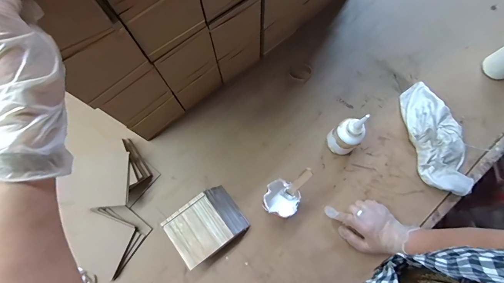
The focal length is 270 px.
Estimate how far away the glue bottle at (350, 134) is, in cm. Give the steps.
Opposite edges: (329, 149), (370, 115)
Real size ≈ 10.7 cm
Apparent size = √((370 - 329)² + (149 - 115)²) = 53 px
Depth = focal length · real size / apparent size = 270 · 10.7 / 53 = 54.5 cm
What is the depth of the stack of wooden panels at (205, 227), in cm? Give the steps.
Opposite edges: (175, 247), (235, 203)
Real size ≈ 15.5 cm
Apparent size = √((235 - 175)² + (247 - 203)²) = 74 px
Depth = focal length · real size / apparent size = 270 · 15.5 / 74 = 56.6 cm
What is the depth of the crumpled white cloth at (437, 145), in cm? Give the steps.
Opposite edges: (420, 81), (453, 193)
Real size ≈ 25.8 cm
Apparent size = √((453 - 420)² + (193 - 81)²) = 117 px
Depth = focal length · real size / apparent size = 270 · 25.8 / 117 = 59.5 cm
